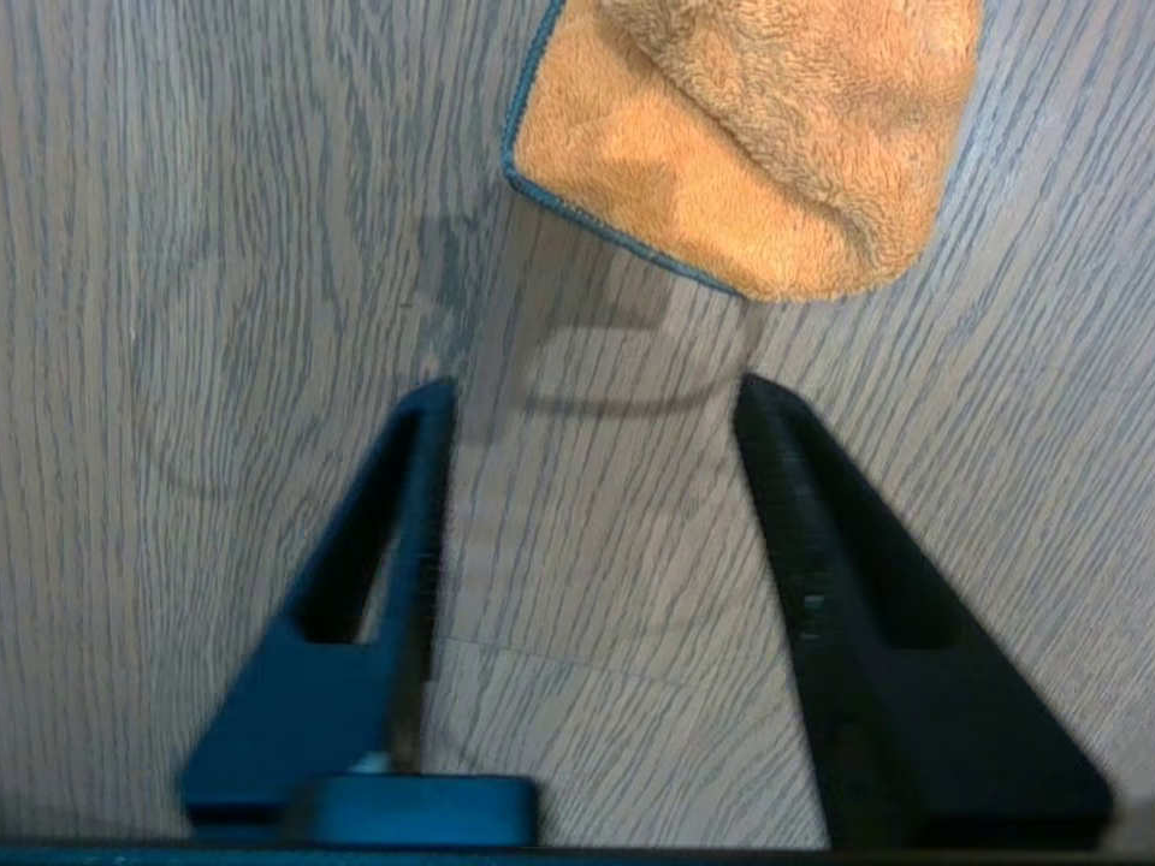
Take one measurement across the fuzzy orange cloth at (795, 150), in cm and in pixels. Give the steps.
True size: about 13.2 cm
Edges: (505, 150), (952, 150)
Size in the image = 952 - 505 = 447 px
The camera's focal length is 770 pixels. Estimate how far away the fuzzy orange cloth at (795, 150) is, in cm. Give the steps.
Distance from the camera = focal length * true size / size in the image = 770 * 13.2 / 447 = 22.7 cm
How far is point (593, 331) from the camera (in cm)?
27.5
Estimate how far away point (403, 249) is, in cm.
26.6
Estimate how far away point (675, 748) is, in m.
0.362
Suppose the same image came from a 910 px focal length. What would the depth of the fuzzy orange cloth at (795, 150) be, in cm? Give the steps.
Distance from the camera = focal length * true size / size in the image = 910 * 13.2 / 447 = 26.9 cm
